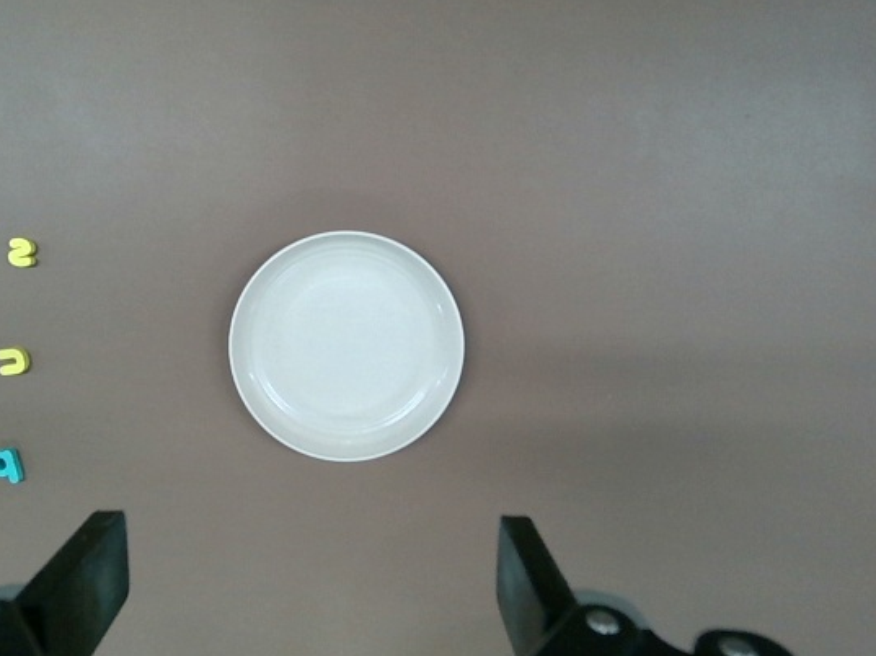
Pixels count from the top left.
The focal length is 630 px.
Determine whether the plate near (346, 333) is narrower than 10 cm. nope
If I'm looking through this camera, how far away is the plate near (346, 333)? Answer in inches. ~22 in
